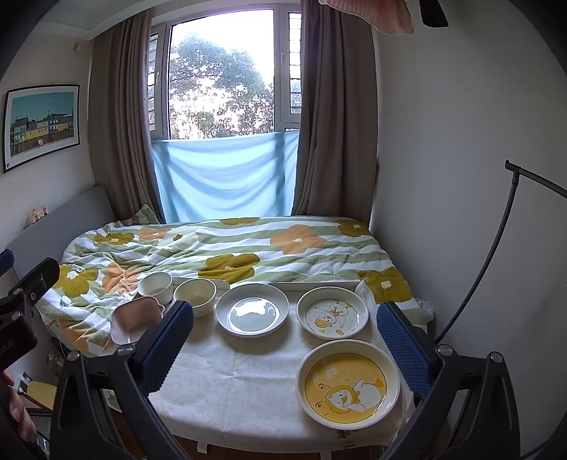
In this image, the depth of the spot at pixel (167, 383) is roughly 0.3 m.
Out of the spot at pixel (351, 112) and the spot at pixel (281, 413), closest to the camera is the spot at pixel (281, 413).
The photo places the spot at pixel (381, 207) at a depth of 1.4 m.
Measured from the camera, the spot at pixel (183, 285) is 0.5 m away.
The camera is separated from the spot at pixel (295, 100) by 1.4 m.
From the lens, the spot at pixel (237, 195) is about 1.6 m away.
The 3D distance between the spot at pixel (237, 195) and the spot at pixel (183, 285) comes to 1.2 m.
